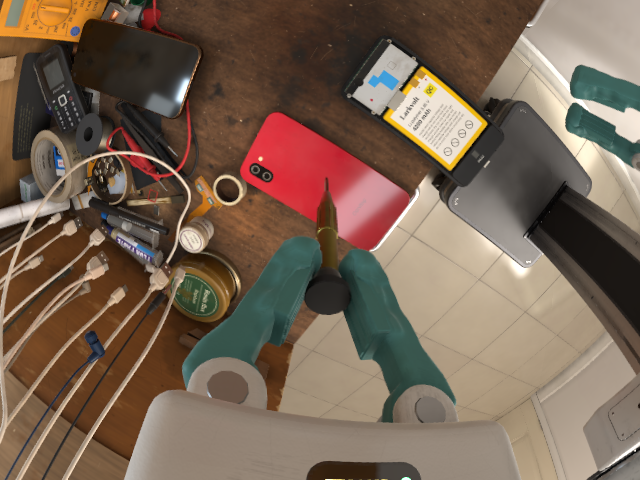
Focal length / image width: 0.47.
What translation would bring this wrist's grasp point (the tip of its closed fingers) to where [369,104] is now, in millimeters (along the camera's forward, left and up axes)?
(119, -40, 129)

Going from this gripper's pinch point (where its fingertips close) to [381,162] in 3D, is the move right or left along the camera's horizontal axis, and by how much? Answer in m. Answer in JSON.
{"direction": "right", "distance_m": 0.055}

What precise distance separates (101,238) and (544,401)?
247.8 centimetres

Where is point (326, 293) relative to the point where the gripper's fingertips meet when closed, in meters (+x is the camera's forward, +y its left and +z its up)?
(-0.019, 0.001, -0.008)

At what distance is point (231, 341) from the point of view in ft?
0.234

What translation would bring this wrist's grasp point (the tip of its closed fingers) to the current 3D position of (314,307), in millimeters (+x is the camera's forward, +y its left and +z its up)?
(-16, 5, -14)

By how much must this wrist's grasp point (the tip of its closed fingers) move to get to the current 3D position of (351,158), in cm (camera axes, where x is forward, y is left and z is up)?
(14.3, -2.6, 8.5)

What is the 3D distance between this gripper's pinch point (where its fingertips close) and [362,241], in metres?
0.186

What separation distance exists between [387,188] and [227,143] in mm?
163

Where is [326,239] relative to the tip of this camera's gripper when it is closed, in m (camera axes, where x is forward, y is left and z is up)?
(0.008, 0.000, 0.010)

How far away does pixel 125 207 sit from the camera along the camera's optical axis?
0.324 meters

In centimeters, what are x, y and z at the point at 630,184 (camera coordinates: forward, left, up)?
(79.8, -138.1, 24.7)

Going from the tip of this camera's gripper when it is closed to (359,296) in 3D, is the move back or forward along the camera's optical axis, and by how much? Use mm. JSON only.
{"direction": "back", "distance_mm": 22}

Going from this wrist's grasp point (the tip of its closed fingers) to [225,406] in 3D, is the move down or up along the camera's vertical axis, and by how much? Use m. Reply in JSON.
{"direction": "down", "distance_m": 0.017}

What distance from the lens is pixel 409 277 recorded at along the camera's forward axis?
122.2cm

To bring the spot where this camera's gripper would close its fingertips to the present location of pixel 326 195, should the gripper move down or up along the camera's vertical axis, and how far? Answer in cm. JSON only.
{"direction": "up", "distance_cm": 3.6}

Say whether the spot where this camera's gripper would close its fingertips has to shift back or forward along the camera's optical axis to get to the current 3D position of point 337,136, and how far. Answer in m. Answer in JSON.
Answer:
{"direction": "forward", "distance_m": 0.142}

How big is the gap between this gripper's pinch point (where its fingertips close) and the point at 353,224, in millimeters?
178

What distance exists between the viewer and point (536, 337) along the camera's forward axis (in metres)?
1.333

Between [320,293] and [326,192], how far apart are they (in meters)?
0.090
